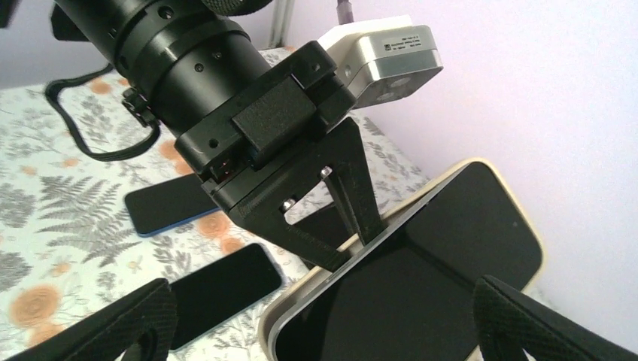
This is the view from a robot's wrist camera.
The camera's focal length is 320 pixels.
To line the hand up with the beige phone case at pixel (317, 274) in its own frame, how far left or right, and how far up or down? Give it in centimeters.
0.4 left and 3.0 down

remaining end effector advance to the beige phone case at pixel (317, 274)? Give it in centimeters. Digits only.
4.5

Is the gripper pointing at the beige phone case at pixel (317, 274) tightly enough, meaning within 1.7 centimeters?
no

